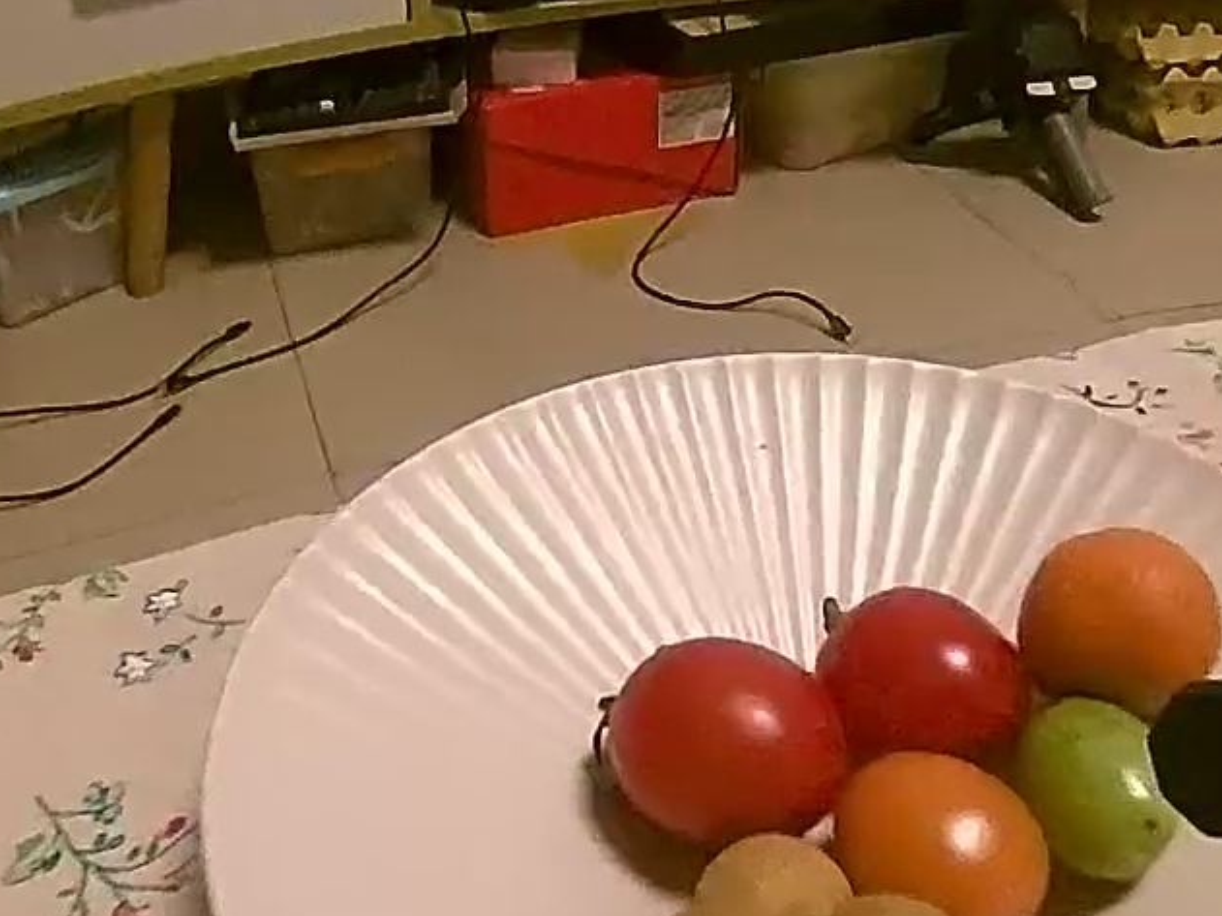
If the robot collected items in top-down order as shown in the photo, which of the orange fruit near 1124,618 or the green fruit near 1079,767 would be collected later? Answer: The green fruit
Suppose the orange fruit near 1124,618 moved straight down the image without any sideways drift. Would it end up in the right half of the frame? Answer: Yes
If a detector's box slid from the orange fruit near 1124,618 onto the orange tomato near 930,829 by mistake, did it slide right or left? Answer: Left
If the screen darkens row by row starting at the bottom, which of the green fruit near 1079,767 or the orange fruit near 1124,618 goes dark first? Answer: The green fruit
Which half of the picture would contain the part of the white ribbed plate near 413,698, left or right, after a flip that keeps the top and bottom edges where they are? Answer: Right
